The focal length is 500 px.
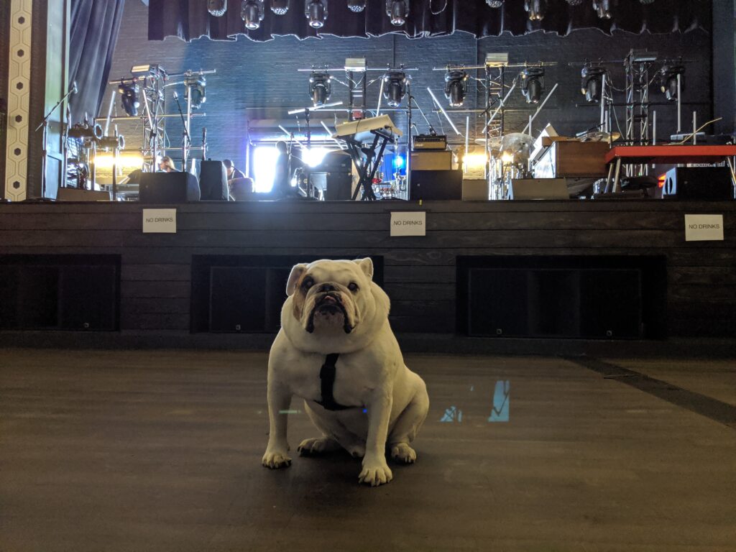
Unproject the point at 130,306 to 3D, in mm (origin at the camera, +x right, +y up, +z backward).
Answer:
(-1446, -186, -3072)

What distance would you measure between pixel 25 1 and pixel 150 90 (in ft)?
7.12

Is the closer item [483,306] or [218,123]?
[483,306]

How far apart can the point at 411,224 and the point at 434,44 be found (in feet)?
18.6

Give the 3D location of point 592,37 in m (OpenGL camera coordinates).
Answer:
(3.30, 3.50, -7.42)

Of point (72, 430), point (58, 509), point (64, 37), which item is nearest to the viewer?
point (58, 509)

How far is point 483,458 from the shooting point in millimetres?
1156

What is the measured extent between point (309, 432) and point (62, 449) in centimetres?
59

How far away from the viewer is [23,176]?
446cm

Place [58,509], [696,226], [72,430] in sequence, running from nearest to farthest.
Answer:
[58,509]
[72,430]
[696,226]

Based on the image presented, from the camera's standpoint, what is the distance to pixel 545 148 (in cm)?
466

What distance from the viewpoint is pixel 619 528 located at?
806 mm

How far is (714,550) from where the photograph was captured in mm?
737

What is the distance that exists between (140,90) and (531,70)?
17.1 ft

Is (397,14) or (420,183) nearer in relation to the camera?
(420,183)

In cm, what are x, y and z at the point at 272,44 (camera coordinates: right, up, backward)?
(-148, 356, -778)

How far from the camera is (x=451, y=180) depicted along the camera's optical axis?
306 centimetres

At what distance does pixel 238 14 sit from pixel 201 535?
5.73 m

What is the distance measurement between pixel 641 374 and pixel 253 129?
6696 millimetres

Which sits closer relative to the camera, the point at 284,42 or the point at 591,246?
the point at 591,246

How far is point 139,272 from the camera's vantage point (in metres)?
3.07

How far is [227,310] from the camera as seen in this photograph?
3.11 meters

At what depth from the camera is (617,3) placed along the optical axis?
507 cm
